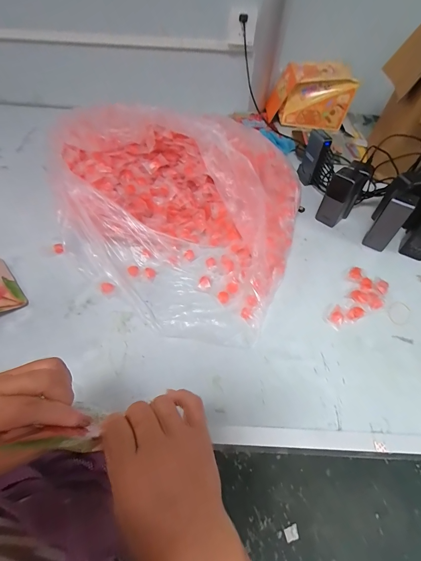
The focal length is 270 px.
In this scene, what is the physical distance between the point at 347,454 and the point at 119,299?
17.37 inches

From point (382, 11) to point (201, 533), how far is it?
4.686 ft

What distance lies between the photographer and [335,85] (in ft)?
2.98

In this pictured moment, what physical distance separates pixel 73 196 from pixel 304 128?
84.9 cm

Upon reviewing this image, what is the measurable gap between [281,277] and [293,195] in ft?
0.66

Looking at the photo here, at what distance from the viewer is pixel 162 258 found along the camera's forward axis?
565mm

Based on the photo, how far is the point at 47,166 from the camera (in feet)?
2.39

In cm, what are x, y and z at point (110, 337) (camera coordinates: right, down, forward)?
(-17.3, 9.9, 46.8)

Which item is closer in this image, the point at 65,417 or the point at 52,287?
the point at 65,417

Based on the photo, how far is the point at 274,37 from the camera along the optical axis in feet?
3.14

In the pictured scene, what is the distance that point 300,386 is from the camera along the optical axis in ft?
1.42

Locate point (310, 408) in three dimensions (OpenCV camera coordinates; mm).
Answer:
(153, 195, 413)

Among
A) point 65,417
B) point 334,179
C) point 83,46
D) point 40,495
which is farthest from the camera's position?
point 83,46

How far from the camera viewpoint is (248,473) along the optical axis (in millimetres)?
869

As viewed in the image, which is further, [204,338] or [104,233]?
[104,233]

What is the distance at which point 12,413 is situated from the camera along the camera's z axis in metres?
0.20

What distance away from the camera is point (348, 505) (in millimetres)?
837

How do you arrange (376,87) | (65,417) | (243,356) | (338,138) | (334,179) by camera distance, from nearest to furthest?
(65,417)
(243,356)
(334,179)
(338,138)
(376,87)

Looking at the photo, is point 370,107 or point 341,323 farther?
point 370,107

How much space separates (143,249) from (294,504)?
88.2 cm

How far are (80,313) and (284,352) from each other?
1.218 ft

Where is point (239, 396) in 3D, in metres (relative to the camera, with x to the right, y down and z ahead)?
(0.046, 0.180, 0.421)

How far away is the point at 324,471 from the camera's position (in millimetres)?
900
